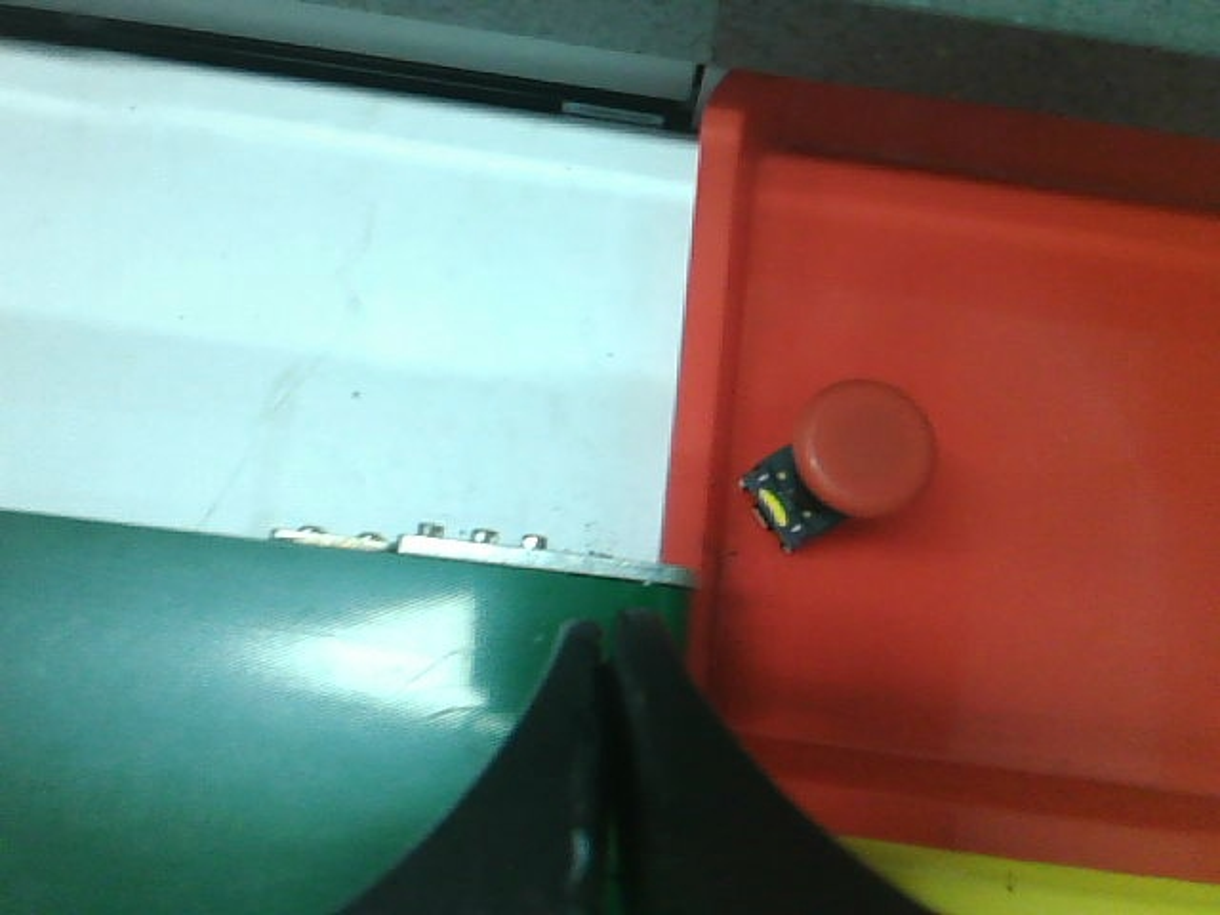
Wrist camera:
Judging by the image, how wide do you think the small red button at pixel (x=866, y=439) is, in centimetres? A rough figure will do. 4
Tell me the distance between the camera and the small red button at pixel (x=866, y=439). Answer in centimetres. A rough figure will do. 25
